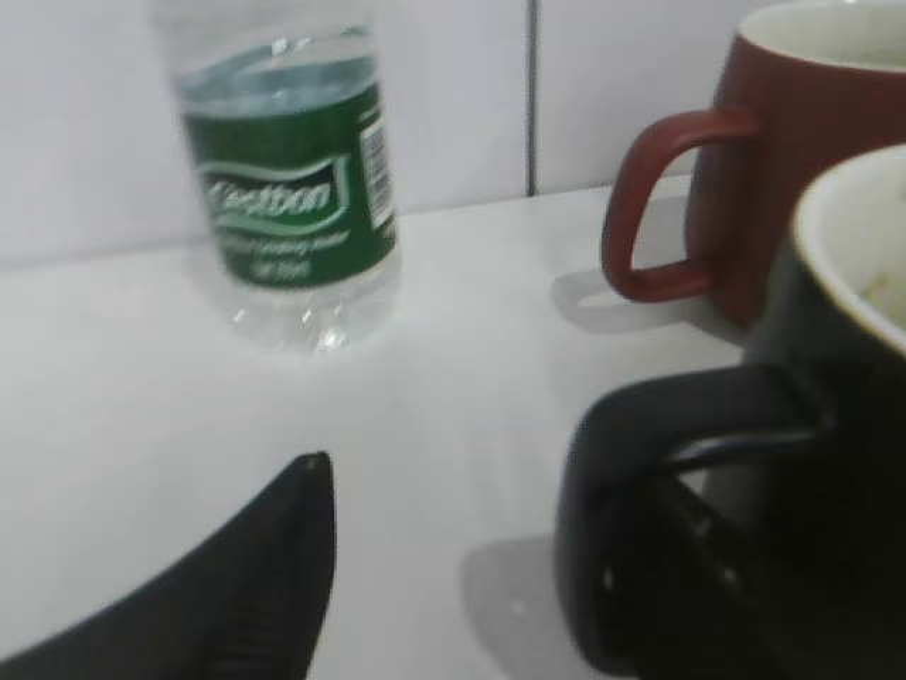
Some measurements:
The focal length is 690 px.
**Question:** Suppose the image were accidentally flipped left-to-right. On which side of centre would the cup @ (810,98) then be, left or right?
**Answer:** left

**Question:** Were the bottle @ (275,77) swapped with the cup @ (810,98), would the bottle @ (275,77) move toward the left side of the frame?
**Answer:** no

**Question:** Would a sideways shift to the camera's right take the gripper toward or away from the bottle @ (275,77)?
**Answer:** away from

